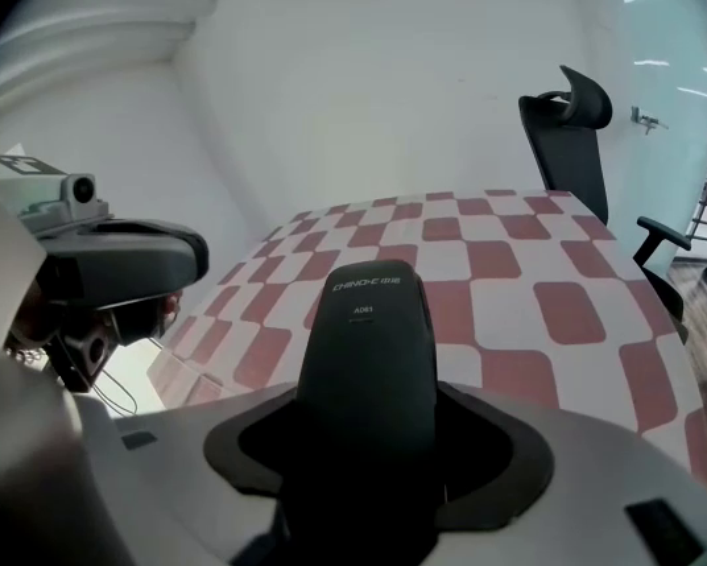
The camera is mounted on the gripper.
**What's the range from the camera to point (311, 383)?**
It's 0.093 m away.

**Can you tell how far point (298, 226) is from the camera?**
Somewhere near 0.545 m.

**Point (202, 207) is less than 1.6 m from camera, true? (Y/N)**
Y

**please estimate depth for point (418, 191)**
Depth: 0.945 m.

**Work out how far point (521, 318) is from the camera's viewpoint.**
About 0.157 m.

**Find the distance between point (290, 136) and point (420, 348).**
About 1.221 m.

